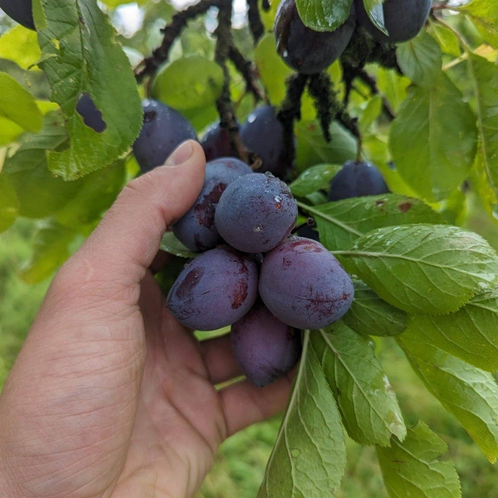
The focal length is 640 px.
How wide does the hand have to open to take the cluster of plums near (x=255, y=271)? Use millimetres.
Approximately 63 millimetres.
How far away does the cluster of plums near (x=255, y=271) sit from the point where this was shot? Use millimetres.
Estimated at 259 millimetres.
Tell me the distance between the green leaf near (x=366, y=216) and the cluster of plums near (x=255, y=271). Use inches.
About 2 inches.
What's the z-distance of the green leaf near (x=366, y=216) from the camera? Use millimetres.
Around 281 millimetres.
